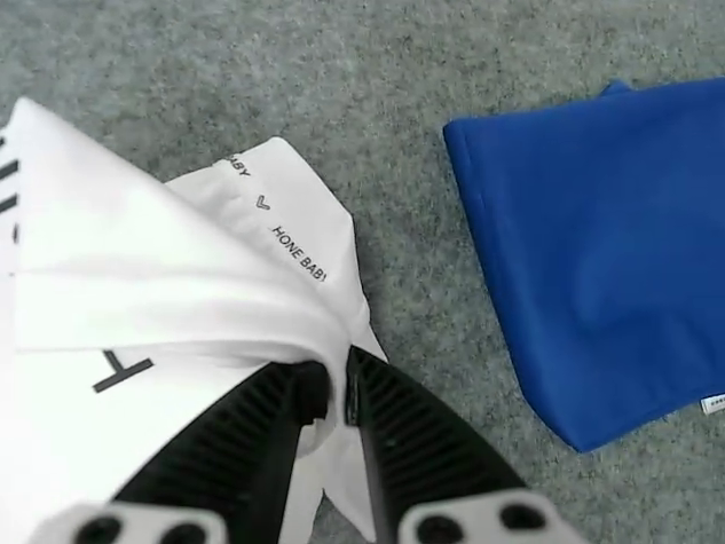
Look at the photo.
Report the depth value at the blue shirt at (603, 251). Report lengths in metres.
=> 0.221 m
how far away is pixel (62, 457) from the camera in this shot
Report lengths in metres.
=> 0.156 m
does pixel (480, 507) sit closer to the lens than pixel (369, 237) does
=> yes
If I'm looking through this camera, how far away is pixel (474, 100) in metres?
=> 0.236 m
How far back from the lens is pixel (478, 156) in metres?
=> 0.215 m
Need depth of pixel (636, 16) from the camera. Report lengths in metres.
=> 0.267 m
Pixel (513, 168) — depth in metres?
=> 0.216 m
